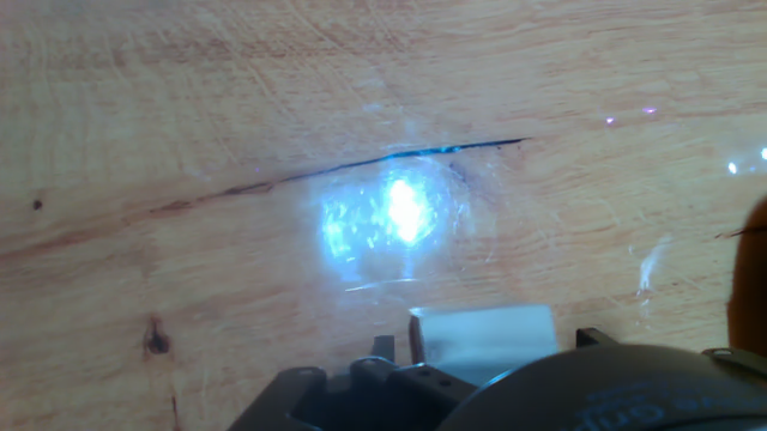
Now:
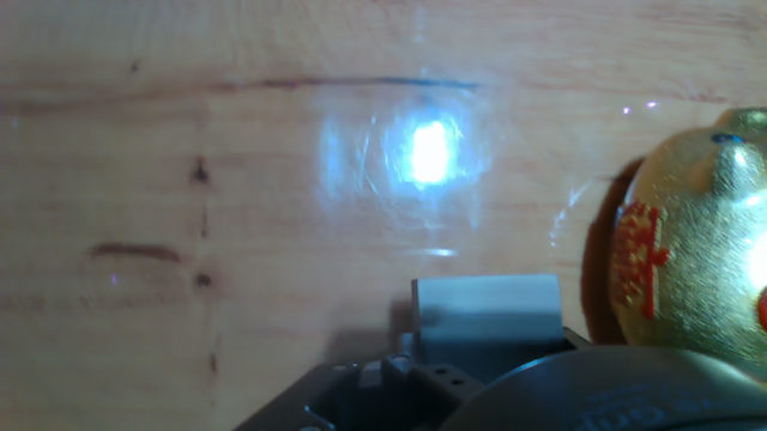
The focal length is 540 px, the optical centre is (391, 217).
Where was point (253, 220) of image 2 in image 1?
[243, 392]
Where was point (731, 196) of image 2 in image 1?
out of view
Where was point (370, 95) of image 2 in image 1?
[378, 179]
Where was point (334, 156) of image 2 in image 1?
[344, 274]
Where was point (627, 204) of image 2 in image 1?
out of view
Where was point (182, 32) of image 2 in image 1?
[101, 143]
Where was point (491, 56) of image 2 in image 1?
[532, 98]
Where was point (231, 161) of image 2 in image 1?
[197, 310]
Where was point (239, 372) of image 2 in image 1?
out of view
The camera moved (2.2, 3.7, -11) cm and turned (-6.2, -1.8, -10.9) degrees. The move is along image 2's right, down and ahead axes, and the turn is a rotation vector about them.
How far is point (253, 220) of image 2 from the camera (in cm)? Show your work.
Match in image 1: (243, 392)
Lens distortion: small
Corrected for the turn = (243, 392) rotated by (6.2, 1.8, 10.9) degrees = (241, 300)
Shift in y = 300 - 220 = 80 px
Pixels from centre = 300 - 217 = 83 px
Depth = (focal length * move down - pixels from centre * move ahead) / shift = (540 * 3.7 - 83 * (-11)) / 80 = (1998 - (-913)) / 80 = 2911 / 80 = 36.4 cm
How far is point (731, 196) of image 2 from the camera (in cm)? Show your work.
Match in image 1: out of view, so can't triangulate
Estimated depth ≈ 25.7 cm
